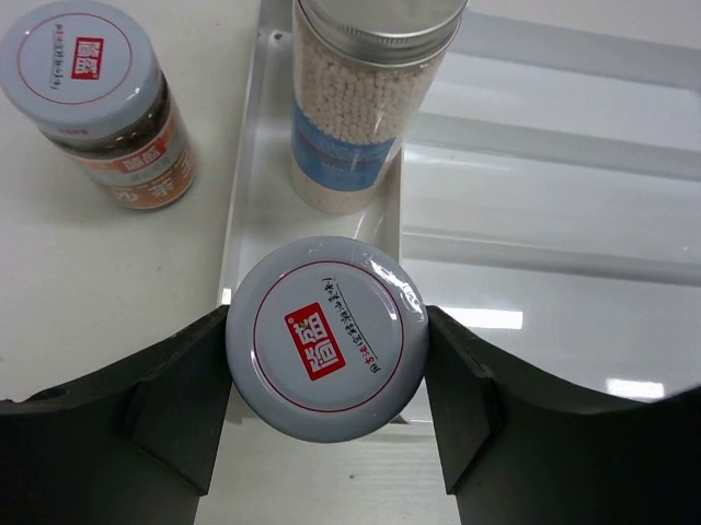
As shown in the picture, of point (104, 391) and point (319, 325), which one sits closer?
point (104, 391)

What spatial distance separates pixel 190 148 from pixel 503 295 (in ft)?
0.69

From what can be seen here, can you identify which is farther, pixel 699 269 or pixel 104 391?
pixel 699 269

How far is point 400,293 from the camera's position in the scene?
129mm

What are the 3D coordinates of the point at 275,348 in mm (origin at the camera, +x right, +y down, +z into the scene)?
(-19, 23, 123)

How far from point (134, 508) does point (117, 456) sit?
15 millimetres

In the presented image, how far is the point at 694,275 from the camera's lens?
287 mm

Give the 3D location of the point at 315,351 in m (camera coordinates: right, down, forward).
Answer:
(-0.008, 0.024, 0.123)

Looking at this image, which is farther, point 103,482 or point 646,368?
point 646,368

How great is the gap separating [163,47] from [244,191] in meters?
0.12

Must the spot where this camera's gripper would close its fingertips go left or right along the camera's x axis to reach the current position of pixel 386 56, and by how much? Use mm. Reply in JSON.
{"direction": "right", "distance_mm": 19}

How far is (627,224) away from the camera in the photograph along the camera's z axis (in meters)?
0.30

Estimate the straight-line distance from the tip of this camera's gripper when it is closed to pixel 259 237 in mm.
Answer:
126

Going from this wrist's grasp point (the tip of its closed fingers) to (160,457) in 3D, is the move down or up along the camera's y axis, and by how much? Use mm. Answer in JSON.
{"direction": "down", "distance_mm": 23}

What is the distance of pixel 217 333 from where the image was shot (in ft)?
0.41

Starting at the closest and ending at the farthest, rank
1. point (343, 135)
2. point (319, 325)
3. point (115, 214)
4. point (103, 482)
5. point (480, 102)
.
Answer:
point (103, 482) < point (319, 325) < point (343, 135) < point (115, 214) < point (480, 102)

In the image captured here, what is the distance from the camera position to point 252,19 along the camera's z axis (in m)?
0.30

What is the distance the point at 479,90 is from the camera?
306 millimetres

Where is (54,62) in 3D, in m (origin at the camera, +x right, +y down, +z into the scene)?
(-0.119, -0.085, 0.174)

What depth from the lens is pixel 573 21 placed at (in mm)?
338

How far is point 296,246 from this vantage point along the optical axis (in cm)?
13.2

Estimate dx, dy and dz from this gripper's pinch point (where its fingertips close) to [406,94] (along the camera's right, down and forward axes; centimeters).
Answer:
(2.9, -8.1, 0.7)

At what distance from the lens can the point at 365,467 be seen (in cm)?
23.9

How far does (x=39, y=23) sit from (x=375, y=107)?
0.15 metres

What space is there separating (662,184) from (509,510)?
1.078ft

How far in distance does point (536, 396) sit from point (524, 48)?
0.31m

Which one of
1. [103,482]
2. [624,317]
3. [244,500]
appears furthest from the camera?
[624,317]
